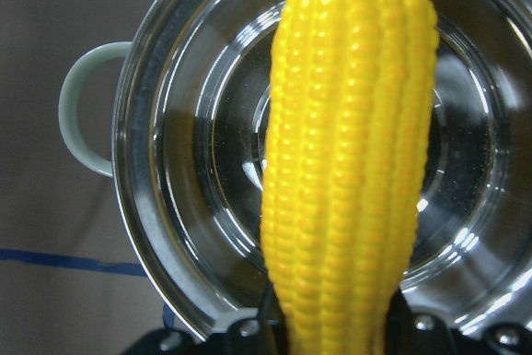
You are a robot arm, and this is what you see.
Looking at the wrist camera feed, what's the up/down separation between the corn located at (x=354, y=43) and the gripper's pointing line? (Unit: cm) Number only. Use signs: + is down.
-8.7
Would you say the pot located at (x=187, y=124) is left or right of the gripper?
left
sideways offset the corn located at (x=354, y=43) vs gripper
(Unit: cm) Number only. Use signs: + is left.
-0.5
Robot, how far forward along the approach axis is the pot located at (x=187, y=124) from your fingertips? (Unit: cm) Number only.
9.4
in gripper frame, up/down to the pot located at (x=187, y=124)? (Unit: cm) Number only. Use signs: + is down.
-5.5
